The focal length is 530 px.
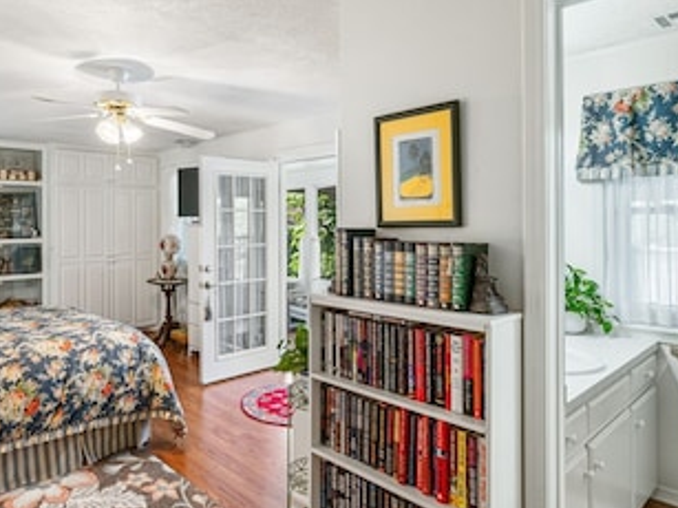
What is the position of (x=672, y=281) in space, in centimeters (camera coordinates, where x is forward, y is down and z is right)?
(284, 12, 162)

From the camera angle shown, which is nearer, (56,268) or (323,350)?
(323,350)

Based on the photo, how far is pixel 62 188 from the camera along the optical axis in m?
5.31

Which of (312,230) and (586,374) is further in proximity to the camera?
(312,230)

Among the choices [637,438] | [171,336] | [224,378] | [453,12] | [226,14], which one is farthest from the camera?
[171,336]

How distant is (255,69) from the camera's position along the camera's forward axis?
9.99 ft

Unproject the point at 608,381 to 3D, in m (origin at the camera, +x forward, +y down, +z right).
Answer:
(2.29, 0.49, 1.05)

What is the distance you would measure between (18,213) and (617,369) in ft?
17.8

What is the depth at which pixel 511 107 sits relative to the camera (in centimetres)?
156

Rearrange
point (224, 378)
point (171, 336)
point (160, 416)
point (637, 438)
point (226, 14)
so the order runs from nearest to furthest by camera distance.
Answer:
point (226, 14) → point (637, 438) → point (160, 416) → point (224, 378) → point (171, 336)

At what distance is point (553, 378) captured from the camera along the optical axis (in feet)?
5.17

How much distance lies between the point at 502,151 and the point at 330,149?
2906mm

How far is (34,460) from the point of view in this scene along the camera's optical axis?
9.16ft

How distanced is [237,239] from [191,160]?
5.15ft

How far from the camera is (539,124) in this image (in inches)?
59.1

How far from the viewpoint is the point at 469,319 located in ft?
4.87

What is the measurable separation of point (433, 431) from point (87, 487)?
2114 millimetres

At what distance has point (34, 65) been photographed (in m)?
2.68

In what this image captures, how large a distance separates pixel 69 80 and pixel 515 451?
3.06 meters

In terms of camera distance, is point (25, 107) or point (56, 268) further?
point (56, 268)

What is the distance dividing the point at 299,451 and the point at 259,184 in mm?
2789

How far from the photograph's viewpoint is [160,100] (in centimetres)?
370

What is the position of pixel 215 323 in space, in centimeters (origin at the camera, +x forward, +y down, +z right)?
(454, 59, -112)
